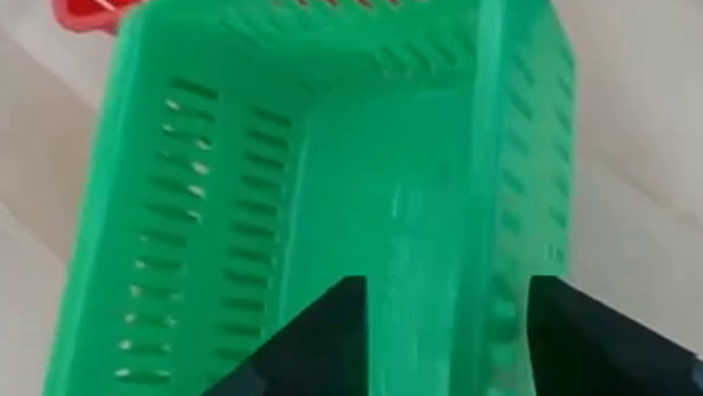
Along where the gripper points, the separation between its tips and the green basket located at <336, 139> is 3.8 inches.
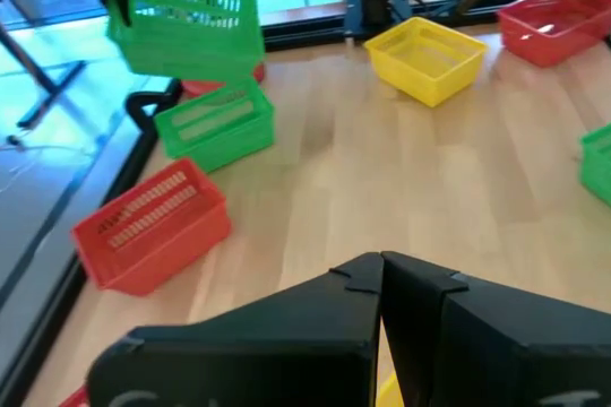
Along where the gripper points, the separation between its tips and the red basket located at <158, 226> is 13.2 inches.
